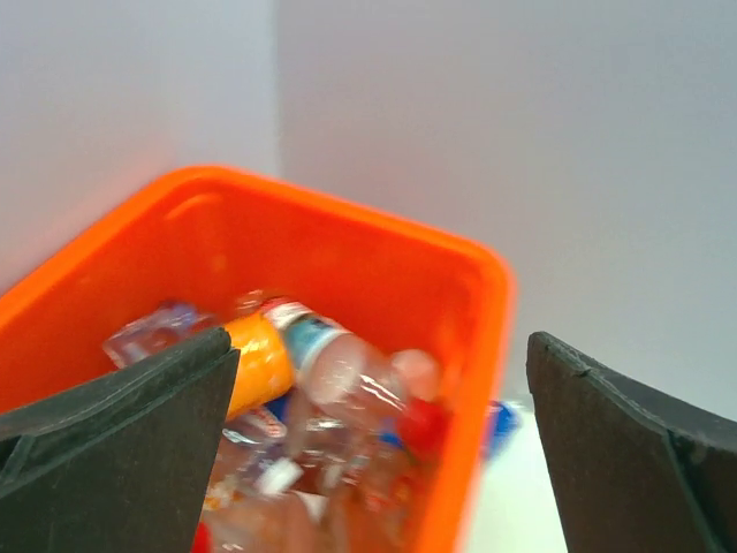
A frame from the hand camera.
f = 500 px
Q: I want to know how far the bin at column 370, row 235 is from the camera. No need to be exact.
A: around 42 centimetres
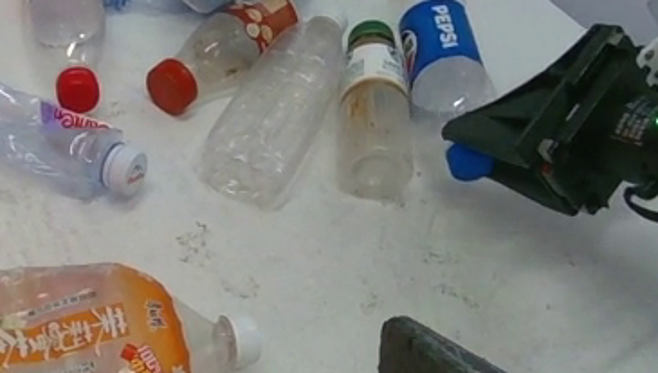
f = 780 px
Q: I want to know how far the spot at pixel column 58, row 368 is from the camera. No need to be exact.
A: around 38 centimetres
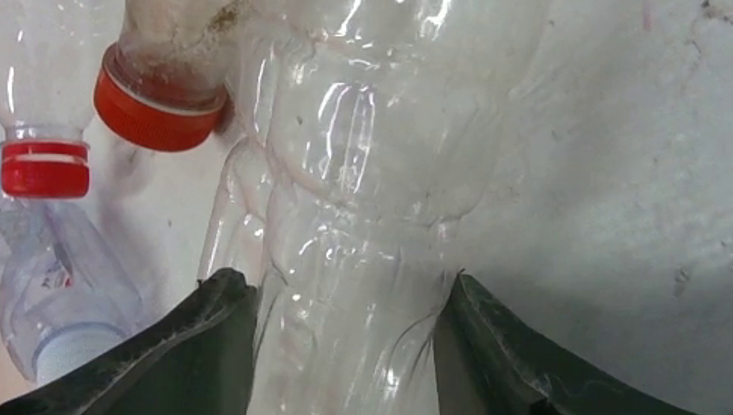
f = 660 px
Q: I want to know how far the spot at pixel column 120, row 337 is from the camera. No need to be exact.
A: around 23 centimetres
